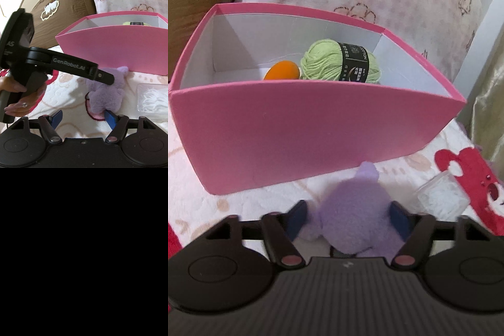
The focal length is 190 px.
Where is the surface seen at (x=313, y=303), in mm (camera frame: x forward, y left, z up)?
(44, 7, -38)

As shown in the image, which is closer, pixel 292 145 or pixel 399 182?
pixel 292 145

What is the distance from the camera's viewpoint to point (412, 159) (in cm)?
27.2

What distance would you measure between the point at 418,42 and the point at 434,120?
256 millimetres

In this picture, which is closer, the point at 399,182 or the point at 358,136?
the point at 358,136

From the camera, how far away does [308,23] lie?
22.2 cm

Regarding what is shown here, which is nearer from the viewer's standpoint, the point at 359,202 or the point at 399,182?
the point at 359,202

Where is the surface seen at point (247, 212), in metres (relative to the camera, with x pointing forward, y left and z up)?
(0.158, 0.080, -0.040)

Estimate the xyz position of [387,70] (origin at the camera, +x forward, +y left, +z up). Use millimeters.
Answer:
(301, -89, 171)

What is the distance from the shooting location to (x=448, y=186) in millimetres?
227

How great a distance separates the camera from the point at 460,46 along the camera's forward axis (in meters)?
0.371

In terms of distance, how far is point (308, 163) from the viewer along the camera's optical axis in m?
0.172

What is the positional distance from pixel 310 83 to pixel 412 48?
246 millimetres

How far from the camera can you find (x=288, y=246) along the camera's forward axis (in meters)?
0.072

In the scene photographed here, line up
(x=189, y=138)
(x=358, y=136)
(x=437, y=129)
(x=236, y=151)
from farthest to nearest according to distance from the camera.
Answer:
(x=437, y=129), (x=358, y=136), (x=236, y=151), (x=189, y=138)

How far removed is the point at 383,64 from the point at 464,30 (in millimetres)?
319

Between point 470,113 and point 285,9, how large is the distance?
0.647m

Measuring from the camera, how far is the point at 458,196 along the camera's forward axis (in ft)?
0.726

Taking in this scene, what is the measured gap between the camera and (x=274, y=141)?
12.5cm

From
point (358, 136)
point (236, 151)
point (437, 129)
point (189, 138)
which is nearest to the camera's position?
point (189, 138)

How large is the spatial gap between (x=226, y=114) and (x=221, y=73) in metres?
0.213

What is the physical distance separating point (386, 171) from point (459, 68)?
0.476 m

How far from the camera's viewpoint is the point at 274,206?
0.562 feet
